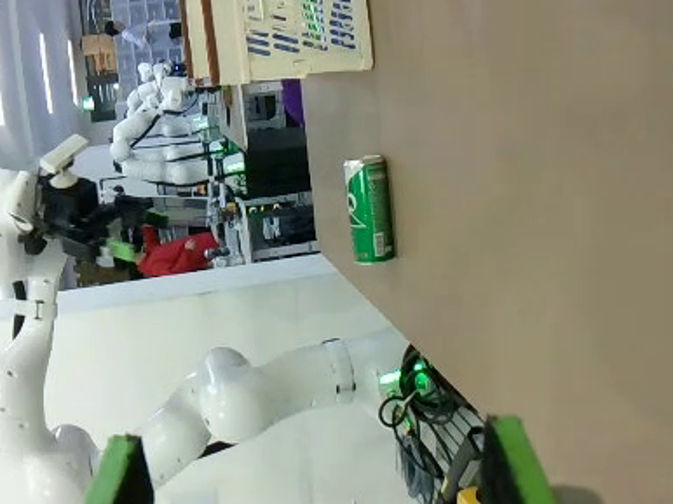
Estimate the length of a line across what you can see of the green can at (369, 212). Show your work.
Real size ≈ 12.7 cm
Opposite edges: (364, 158), (375, 262)
Size in the image = sqrt((375 - 364)^2 + (262 - 158)^2) = 105 px
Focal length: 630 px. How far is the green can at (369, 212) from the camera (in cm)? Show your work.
Distance = focal length * real size / size in the image = 630 * 12.7 / 105 = 76.2 cm
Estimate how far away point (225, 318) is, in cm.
181.6
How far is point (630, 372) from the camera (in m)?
0.347
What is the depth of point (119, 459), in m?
0.136
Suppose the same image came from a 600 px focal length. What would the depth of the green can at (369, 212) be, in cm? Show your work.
Distance = focal length * real size / size in the image = 600 * 12.7 / 105 = 72.6 cm
